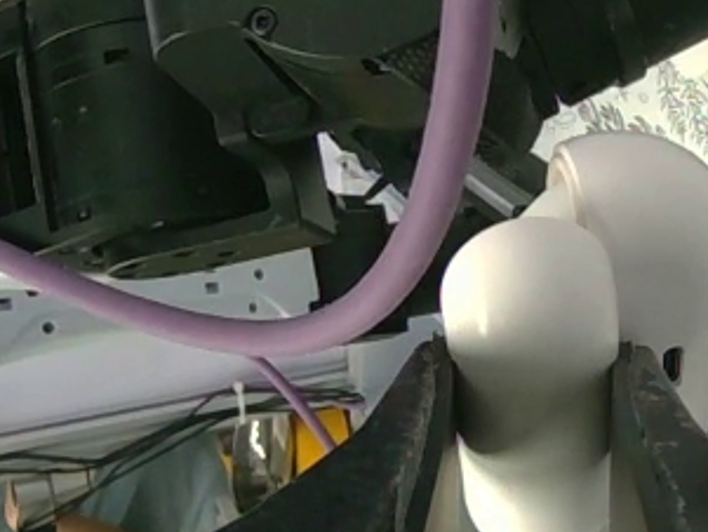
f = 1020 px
What is the distance between the camera and the spot at pixel (71,486)? Report lengths in cm. Number only.
98
distance from camera to the spot at pixel (116,401)? Report lengths in cm. Number only.
98
Work out whether the spot at pixel (12,316) or the spot at pixel (396,479) is the more distant one.
spot at pixel (12,316)
Depth estimate for the spot at pixel (405,260), please. Report lengths in cm. Number only.
18
Please report the distance between the lens and the spot at pixel (19,50). Report lengths in cm. Number only.
27
